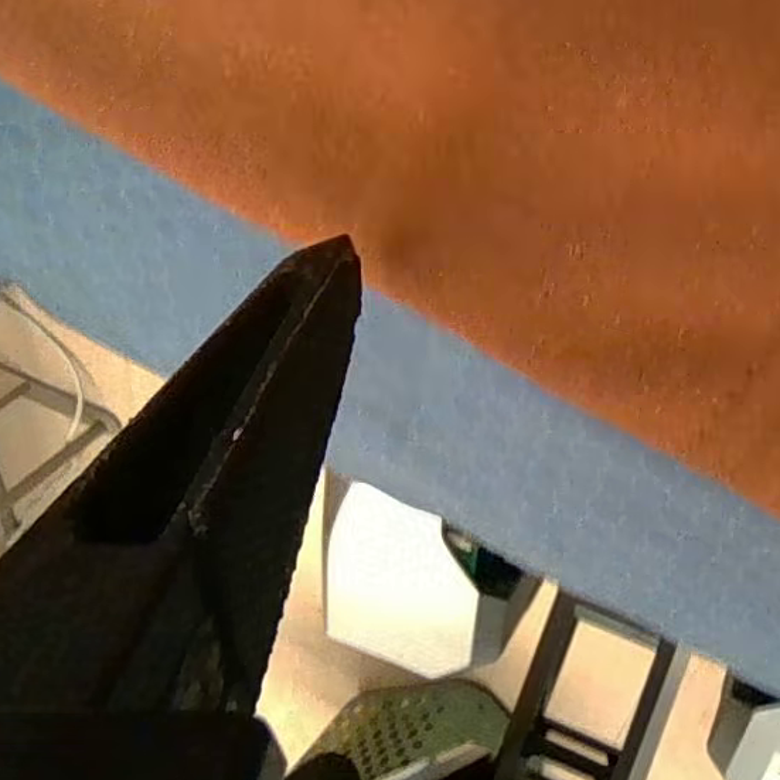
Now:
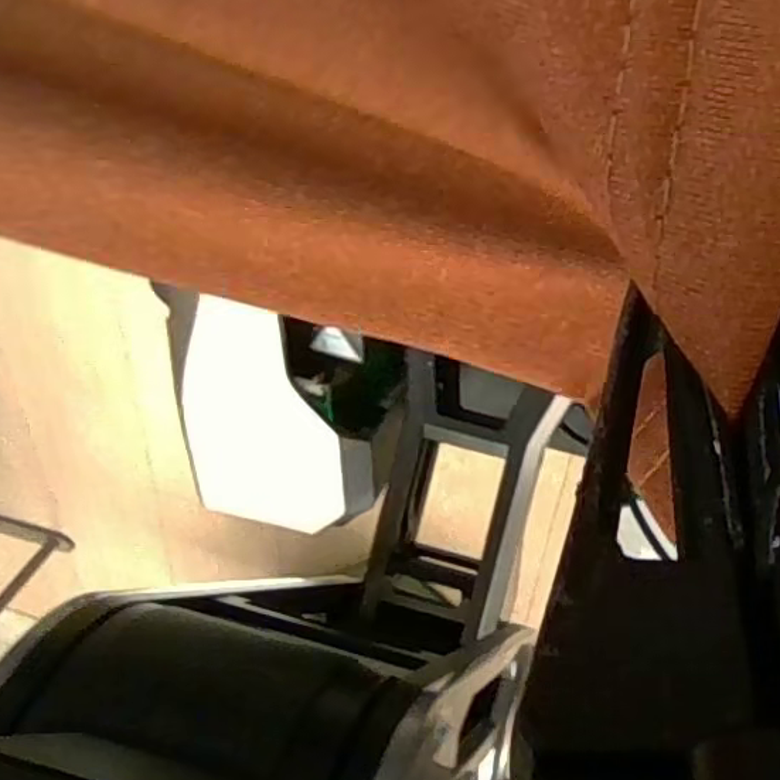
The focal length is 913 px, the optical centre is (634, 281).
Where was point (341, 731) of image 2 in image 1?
out of view
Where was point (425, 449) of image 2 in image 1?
[571, 624]
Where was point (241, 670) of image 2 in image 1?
out of view
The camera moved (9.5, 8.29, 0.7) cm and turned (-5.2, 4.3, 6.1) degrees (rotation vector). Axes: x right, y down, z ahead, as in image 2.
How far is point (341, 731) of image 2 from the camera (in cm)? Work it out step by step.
In image 1: out of view, so can't triangulate
Depth ≈ 38.0 cm
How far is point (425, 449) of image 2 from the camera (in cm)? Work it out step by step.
In image 1: (571, 624)
Lens distortion: small
Without the rotation = (571, 624) rotated by (5.2, -4.3, -6.1) degrees = (536, 542)
Parallax in x = 536 − 425 = 111 px
Pixels from centre = 536 − 634 = -98 px
Depth = (focal length × move right − pixels from centre × move ahead) / parallax = (913 × 9.5 − (-98) × 0.7) / 111 = (8673.5 − (-68.6)) / 111 = 8742.1 / 111 = 78.8 cm
